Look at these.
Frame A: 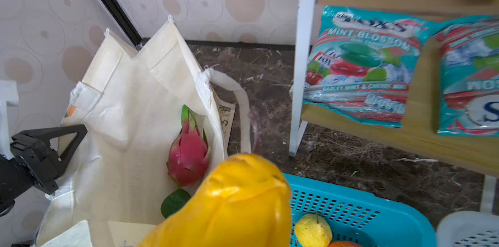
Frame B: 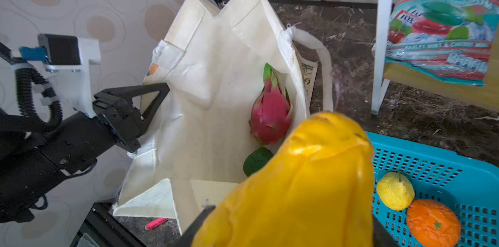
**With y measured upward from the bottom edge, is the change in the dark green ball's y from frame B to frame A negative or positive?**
negative

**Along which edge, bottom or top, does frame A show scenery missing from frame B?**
top

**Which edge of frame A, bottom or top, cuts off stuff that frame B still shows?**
bottom

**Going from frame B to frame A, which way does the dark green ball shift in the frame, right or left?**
left

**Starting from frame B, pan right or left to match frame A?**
right

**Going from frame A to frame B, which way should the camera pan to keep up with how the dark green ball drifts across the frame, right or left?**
right

